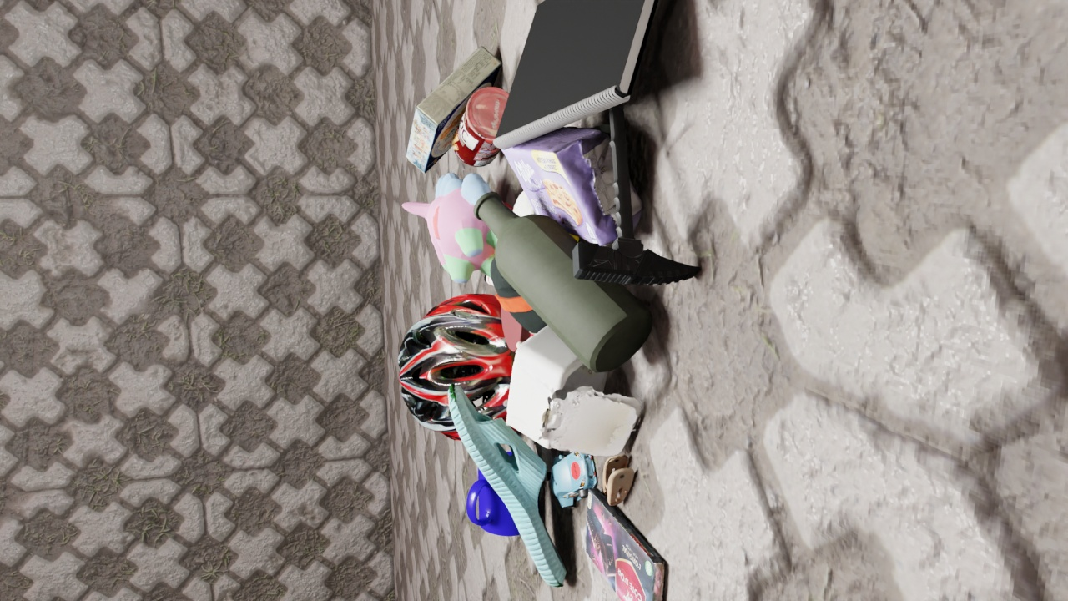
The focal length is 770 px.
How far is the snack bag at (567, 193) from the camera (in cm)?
71.5
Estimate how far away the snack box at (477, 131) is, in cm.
103.7
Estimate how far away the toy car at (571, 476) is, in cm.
84.9
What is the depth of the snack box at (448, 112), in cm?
109.8
